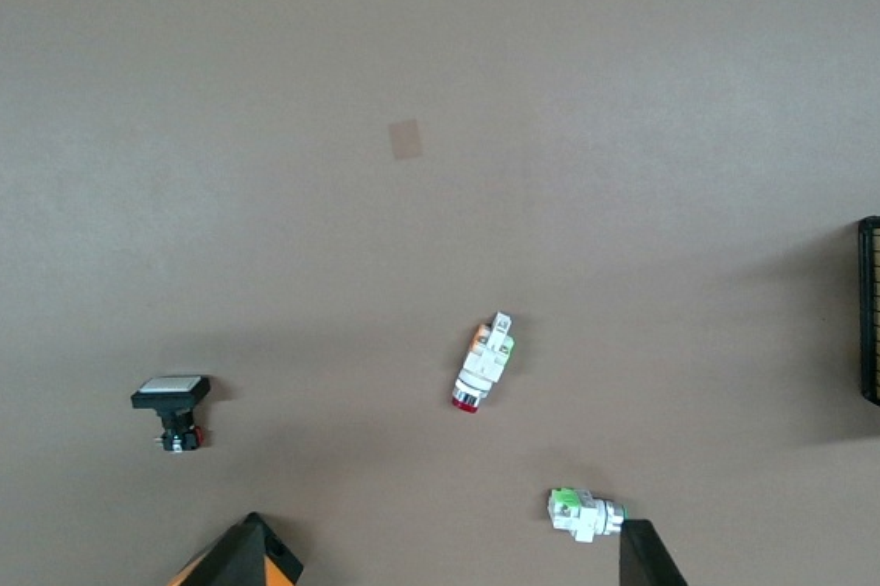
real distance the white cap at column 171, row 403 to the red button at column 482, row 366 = 24.6 cm
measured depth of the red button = 47.1 cm
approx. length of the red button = 8.4 cm
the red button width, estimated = 3.2 cm
